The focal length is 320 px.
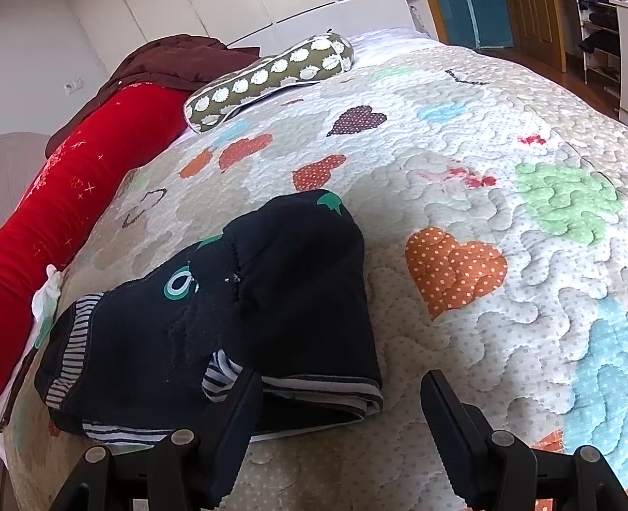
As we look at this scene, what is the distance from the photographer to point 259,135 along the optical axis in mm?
444

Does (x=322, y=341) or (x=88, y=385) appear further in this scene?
(x=88, y=385)

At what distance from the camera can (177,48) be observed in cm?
80.3

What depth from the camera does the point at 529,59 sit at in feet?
5.905

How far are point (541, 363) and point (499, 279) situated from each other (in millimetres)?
50

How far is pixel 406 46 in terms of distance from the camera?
668 millimetres

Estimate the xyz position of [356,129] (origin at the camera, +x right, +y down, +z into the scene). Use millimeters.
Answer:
(46, -144, 339)

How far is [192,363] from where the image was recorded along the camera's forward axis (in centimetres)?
14.8

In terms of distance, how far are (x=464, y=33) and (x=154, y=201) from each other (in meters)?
3.071

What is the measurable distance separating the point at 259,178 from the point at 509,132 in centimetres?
25.4

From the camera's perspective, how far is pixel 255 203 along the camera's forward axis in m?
0.300

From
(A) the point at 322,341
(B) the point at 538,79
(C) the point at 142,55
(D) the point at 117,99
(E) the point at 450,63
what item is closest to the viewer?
(A) the point at 322,341

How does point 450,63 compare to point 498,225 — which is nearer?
point 498,225

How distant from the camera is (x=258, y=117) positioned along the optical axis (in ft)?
1.699

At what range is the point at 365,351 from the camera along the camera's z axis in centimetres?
12.3

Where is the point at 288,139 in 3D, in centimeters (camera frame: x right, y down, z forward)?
(-3.5, -14.9, 39.1)

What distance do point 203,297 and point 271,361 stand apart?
0.059 metres

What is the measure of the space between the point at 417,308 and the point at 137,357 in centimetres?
18.6

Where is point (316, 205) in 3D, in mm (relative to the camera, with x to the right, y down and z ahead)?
(1, -29, 181)

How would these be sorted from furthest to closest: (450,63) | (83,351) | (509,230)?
1. (450,63)
2. (83,351)
3. (509,230)

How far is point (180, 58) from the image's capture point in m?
0.777

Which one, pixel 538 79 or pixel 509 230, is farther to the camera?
pixel 538 79

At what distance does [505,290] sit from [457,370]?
0.161 ft
